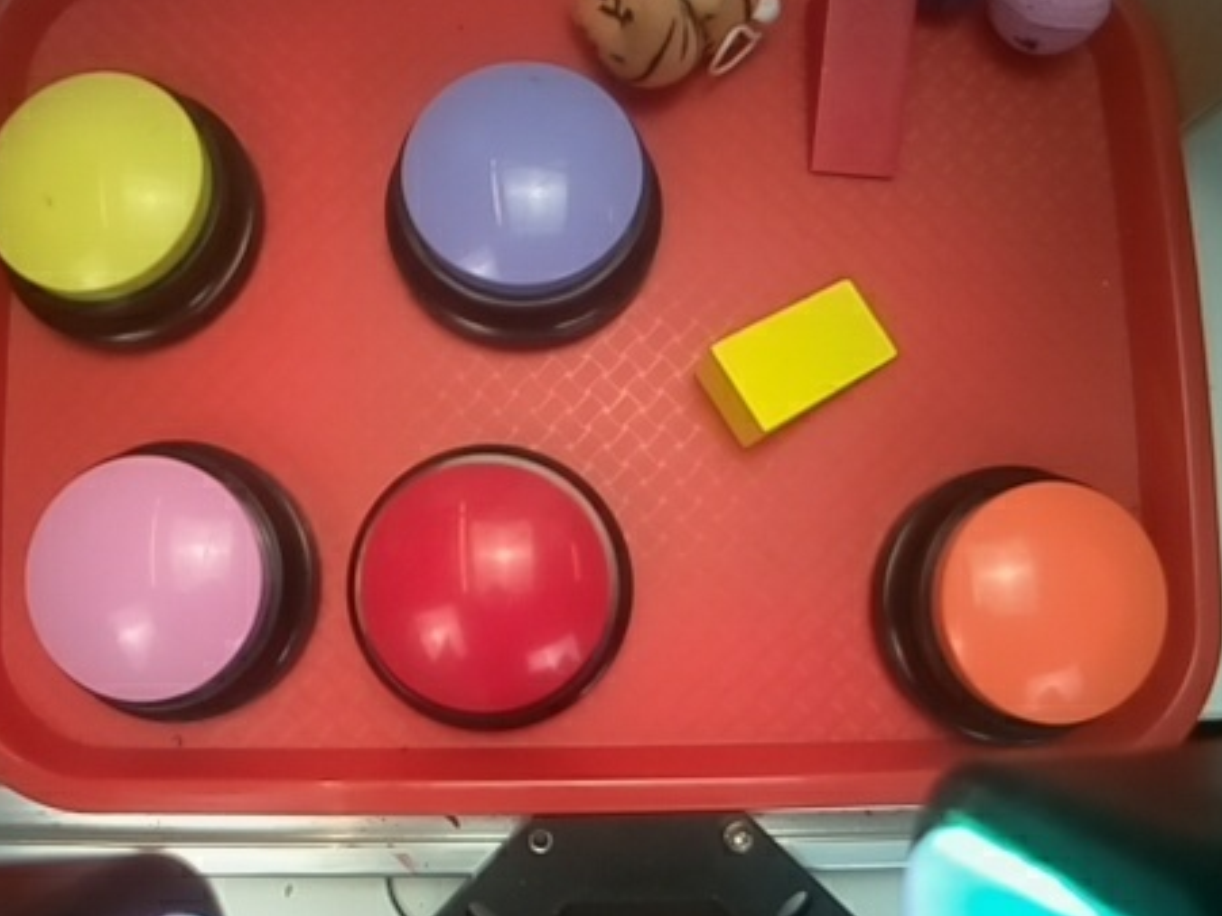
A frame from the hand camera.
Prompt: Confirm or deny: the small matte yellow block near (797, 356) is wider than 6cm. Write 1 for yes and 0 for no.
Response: 0

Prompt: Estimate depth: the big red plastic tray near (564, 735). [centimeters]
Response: Around 28.2cm.

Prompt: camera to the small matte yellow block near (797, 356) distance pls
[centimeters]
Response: Around 27.1cm.

